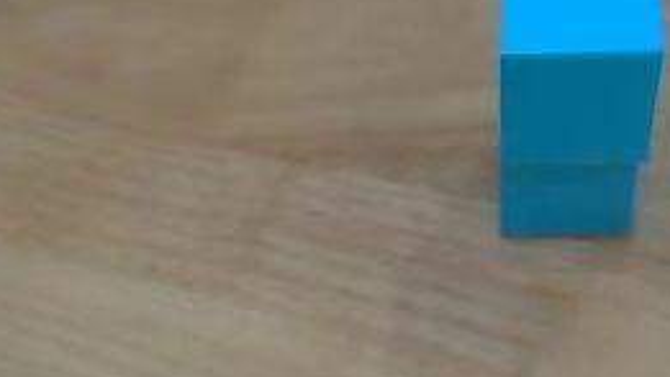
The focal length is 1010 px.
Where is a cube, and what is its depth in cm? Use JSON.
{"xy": [581, 26], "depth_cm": 19.0}
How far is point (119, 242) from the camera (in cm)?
25.8
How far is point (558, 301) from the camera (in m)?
0.23
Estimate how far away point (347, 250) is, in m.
0.24
